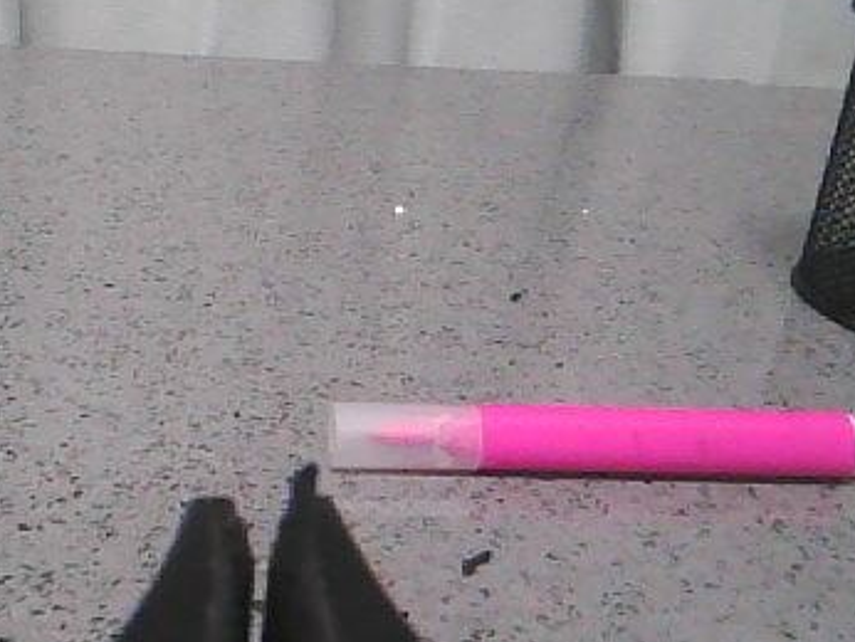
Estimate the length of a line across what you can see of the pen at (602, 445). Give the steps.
Real span ~ 1.5 cm
Opposite edges: (602, 472), (603, 408)
Span in pixels = sqrt((603 - 602)**2 + (472 - 408)**2) = 64 px
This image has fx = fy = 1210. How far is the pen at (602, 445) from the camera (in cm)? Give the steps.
Depth = focal length * real span / span in pixels = 1210 * 1.5 / 64 = 28.4 cm
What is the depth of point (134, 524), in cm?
26.3
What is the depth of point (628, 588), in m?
0.256
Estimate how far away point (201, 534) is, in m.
0.101
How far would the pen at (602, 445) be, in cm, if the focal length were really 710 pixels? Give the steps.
Depth = focal length * real span / span in pixels = 710 * 1.5 / 64 = 16.6 cm
